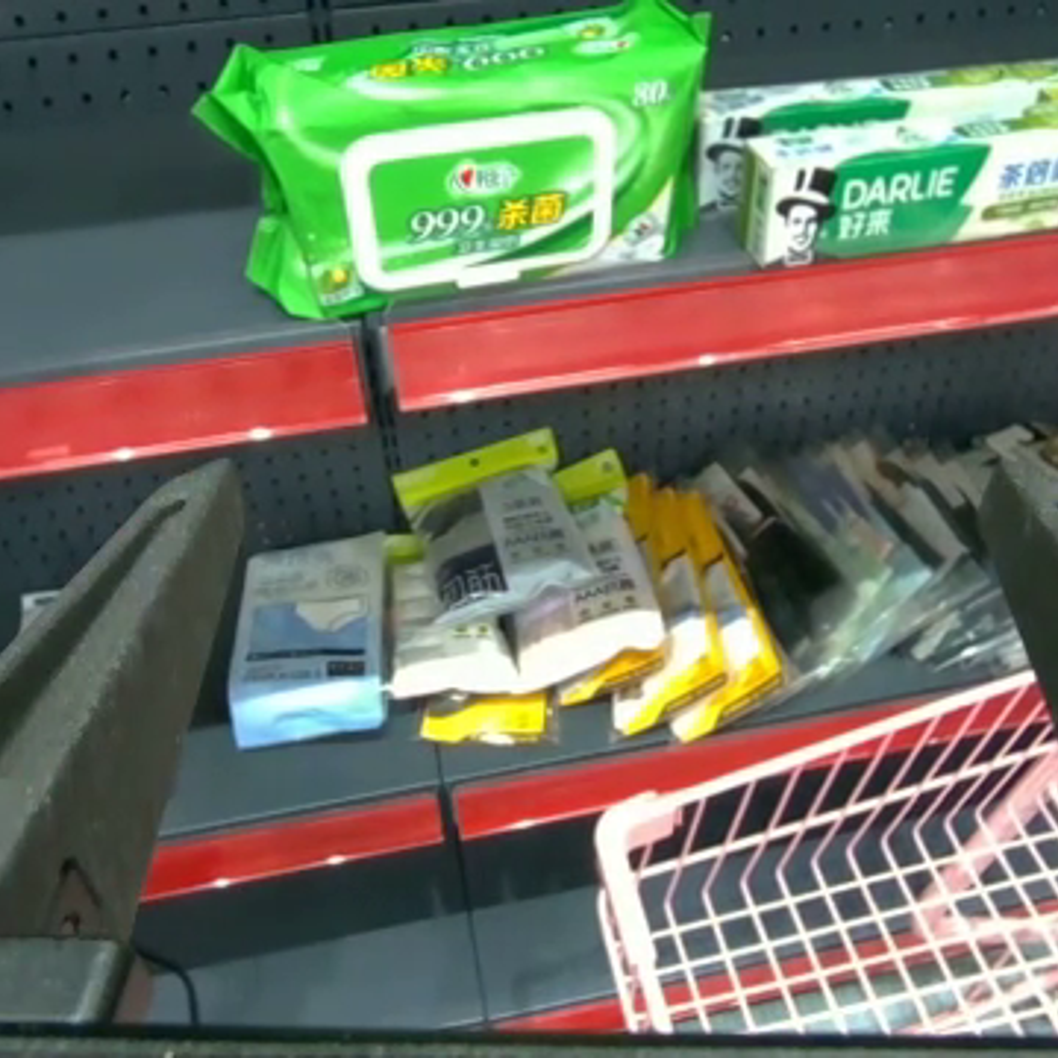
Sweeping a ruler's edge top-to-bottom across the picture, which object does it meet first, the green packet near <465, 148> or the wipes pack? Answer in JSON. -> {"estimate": "the green packet"}
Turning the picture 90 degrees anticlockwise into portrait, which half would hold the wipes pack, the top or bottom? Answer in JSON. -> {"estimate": "bottom"}
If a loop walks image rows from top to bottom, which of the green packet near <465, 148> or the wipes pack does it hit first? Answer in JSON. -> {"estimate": "the green packet"}
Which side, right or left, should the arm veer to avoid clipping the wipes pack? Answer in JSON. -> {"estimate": "right"}
